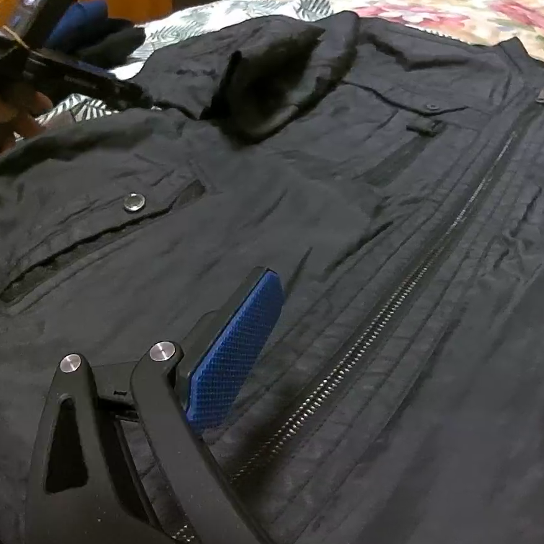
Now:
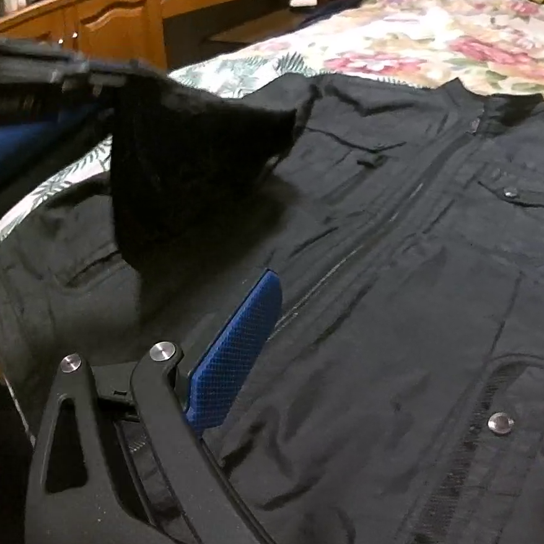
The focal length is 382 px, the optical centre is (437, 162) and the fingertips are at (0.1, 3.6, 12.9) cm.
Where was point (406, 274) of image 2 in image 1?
[506, 302]
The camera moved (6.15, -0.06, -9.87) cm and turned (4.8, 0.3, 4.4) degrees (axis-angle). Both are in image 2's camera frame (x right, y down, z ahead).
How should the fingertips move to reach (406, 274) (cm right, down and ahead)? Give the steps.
Match in image 1: (506, 302)
Lens distortion: small
Without the rotation = (506, 302) rotated by (-4.8, -0.3, -4.4) degrees = (518, 333)
Disparity in x = 518 - 406 = 112 px
Pixels from centre = 518 - 437 = 81 px
Depth = (focal length * move right - pixels from centre * move ahead) / disparity = (382 * 6.15 - 81 * (-9.87)) / 112 = (2349.3 - (-799.47)) / 112 = 3148.77 / 112 = 28.1 cm
Right of the camera ~ -2.4 cm
Down from the camera ~ 8.5 cm
From the fingertips = (right, down, depth) - fingertips = (-2.4, 8.5, 28.1) - (0.1, 3.6, 12.9) = (-2.5, 4.9, 15.2) cm
Between the fingers? no
